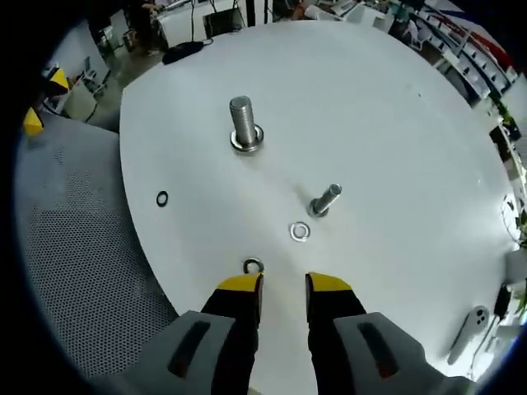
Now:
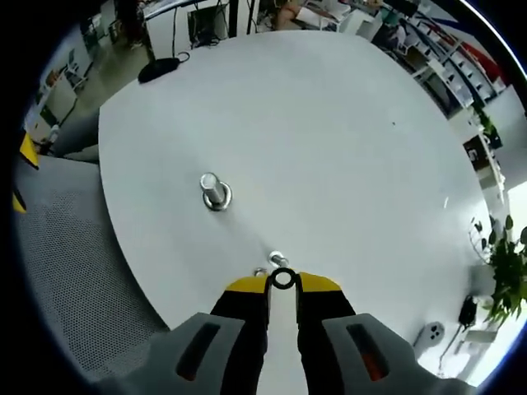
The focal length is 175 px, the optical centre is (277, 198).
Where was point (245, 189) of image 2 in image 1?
[277, 135]
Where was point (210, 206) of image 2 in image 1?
[237, 146]
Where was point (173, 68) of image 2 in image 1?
[197, 50]
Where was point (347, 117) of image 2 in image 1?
[372, 84]
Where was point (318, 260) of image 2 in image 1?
[363, 213]
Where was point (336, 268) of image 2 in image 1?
[383, 225]
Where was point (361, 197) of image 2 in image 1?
[399, 152]
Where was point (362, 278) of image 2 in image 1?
[411, 241]
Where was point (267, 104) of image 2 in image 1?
[293, 70]
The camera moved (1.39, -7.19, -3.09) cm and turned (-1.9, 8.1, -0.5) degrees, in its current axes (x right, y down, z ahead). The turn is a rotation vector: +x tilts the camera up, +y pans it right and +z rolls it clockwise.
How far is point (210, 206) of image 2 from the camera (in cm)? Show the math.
In image 1: (237, 146)
Lens distortion: small
Without the rotation = (237, 146) rotated by (1.9, -8.1, 0.5) degrees = (210, 137)
Parallax in y = 137 - 206 = -69 px
Pixels from centre = 137 - 198 = -61 px
Depth = (focal length * move down - pixels from centre * move ahead) / parallax = (175 * (-7.19) - (-61) * (-3.09)) / (-69) = (-1258.25 - 188.49) / (-69) = -1446.74 / (-69) = 21.0 cm
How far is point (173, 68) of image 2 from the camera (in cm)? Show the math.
In image 1: (197, 50)
Lens distortion: too large to triangulate
Estimated depth ≈ 27.6 cm
